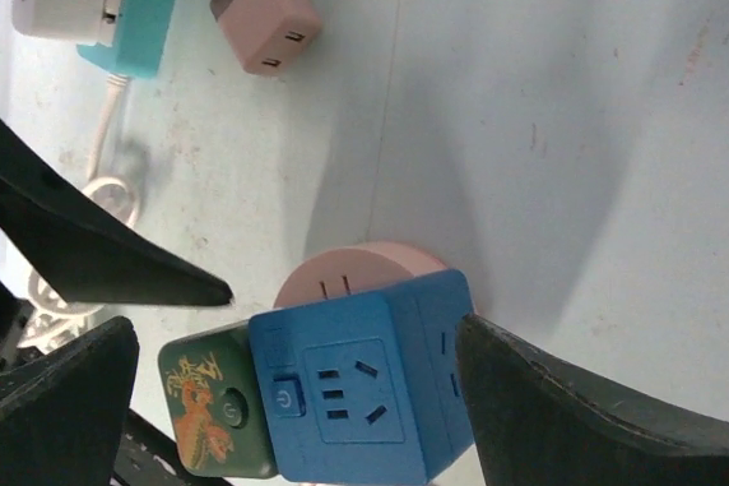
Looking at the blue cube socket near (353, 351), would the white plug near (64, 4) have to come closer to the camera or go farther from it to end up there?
Closer
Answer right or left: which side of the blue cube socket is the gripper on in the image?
Left
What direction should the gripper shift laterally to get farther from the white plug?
Right
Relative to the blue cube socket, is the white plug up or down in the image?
Up
